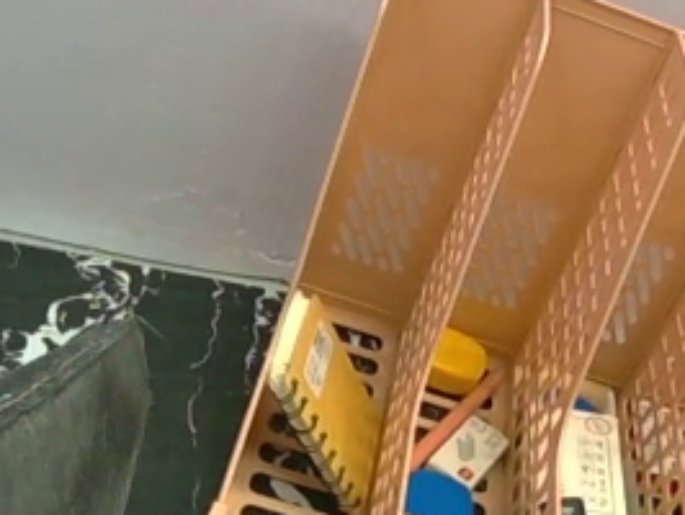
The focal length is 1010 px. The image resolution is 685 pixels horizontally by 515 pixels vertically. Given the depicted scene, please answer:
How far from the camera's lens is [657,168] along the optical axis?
505 mm

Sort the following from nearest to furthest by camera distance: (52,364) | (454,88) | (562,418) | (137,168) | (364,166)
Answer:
(52,364), (562,418), (454,88), (364,166), (137,168)

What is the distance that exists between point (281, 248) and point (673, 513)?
0.325m

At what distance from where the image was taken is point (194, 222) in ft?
2.336

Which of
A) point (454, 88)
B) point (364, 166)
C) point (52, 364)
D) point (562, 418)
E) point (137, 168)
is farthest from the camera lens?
point (137, 168)

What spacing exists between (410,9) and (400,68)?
0.037m

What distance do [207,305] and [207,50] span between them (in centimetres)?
16.5

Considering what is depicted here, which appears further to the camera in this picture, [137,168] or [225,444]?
[137,168]

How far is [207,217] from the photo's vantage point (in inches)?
27.93

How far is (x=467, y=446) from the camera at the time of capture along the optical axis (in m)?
0.613

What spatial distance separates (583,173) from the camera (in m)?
0.604

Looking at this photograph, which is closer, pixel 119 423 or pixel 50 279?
pixel 119 423

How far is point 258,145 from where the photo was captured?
67.8 cm

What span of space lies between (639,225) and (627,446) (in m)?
0.194

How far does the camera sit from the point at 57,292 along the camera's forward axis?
0.652 meters

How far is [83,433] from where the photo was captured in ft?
0.424

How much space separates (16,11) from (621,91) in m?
0.361

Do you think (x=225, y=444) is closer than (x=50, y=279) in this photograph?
Yes

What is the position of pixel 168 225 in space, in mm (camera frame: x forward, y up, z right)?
(716, 23, -119)

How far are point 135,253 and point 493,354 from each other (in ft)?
0.831

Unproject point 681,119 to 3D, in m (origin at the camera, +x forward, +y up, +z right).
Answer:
(0.493, 0.069, 0.171)

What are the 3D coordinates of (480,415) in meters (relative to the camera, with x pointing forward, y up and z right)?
(0.649, -0.102, 0.090)

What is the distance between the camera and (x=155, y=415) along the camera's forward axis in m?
0.597
